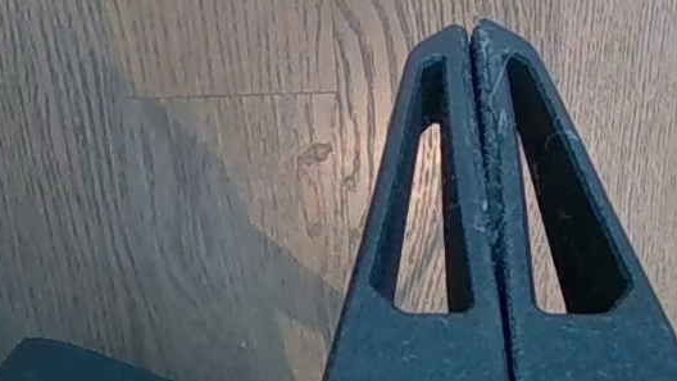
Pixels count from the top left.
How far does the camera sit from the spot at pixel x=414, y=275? around 539 mm
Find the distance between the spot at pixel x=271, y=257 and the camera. around 535 mm
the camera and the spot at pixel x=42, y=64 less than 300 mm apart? no
